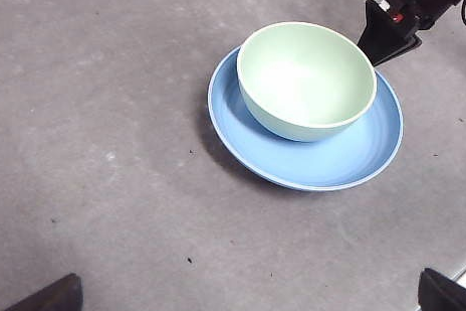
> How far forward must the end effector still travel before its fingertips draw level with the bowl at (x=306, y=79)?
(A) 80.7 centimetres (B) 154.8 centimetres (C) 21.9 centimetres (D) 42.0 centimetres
(D) 42.0 centimetres
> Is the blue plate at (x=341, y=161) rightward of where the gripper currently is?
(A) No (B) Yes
(B) Yes
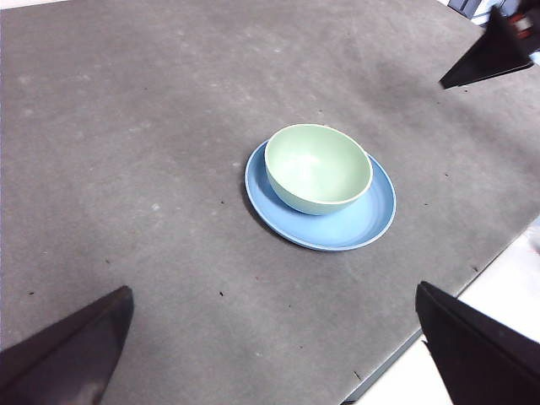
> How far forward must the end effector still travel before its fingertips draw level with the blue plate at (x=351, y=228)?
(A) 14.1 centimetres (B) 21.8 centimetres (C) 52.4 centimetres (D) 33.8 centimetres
(D) 33.8 centimetres
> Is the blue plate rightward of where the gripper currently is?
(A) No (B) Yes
(B) Yes
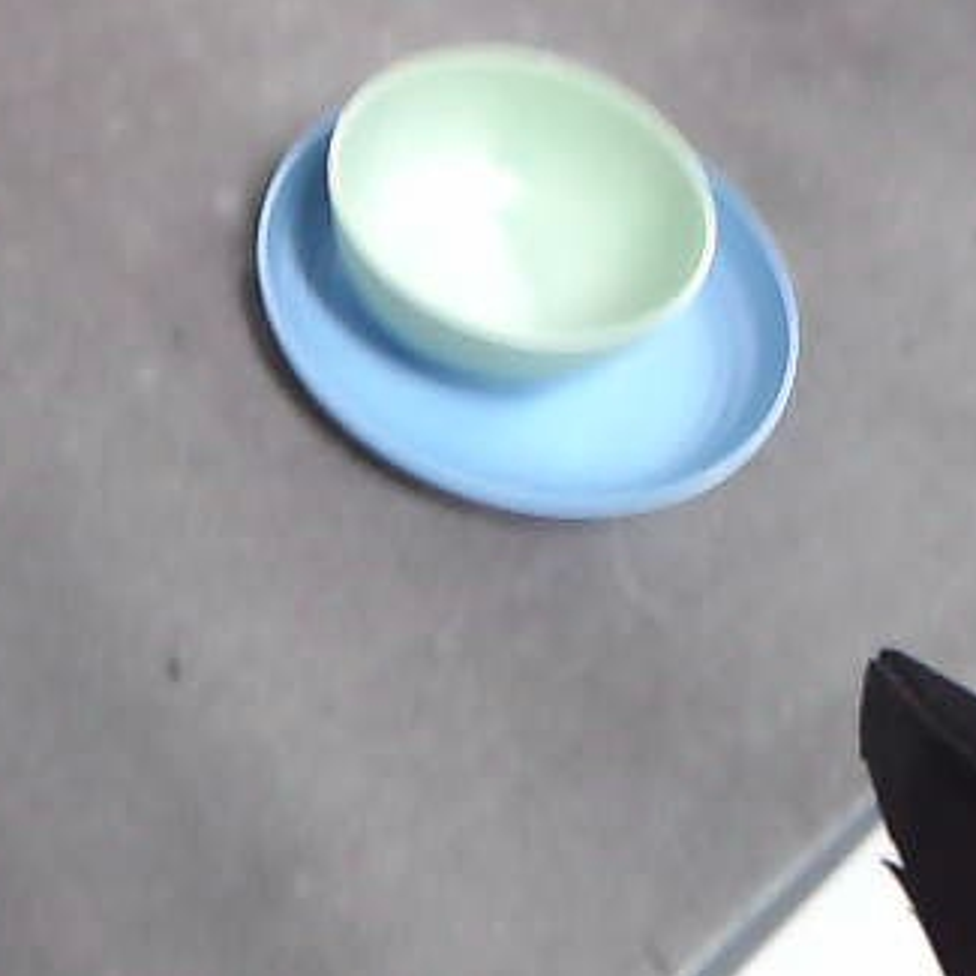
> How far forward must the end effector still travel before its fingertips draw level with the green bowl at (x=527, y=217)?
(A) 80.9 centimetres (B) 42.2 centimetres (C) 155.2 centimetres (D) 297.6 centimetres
(B) 42.2 centimetres
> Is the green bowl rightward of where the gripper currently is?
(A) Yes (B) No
(A) Yes
